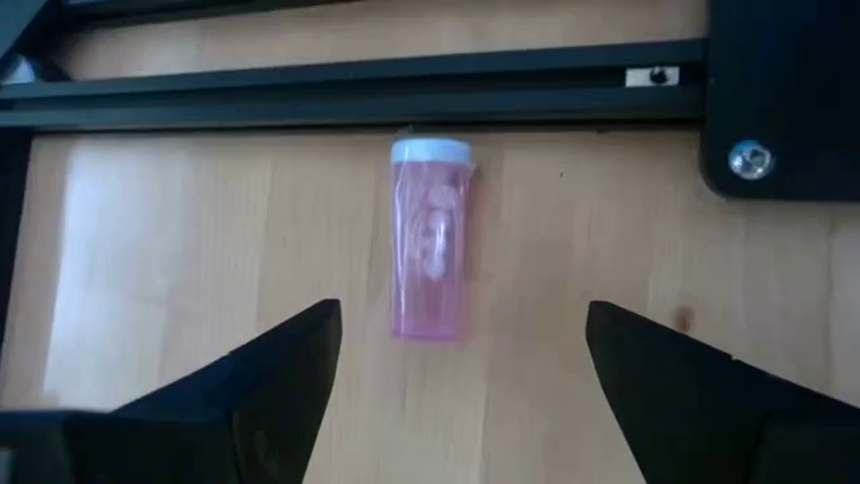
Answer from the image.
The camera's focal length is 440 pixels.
Query: Along whichever side is longest, how long is the pink medicine bottle located at (433,238)?
Result: about 68 mm
Query: Say the depth of the pink medicine bottle located at (433,238).
Result: about 148 mm
Query: What gripper opening do I need for the pink medicine bottle located at (433,238)?
Result: about 24 mm
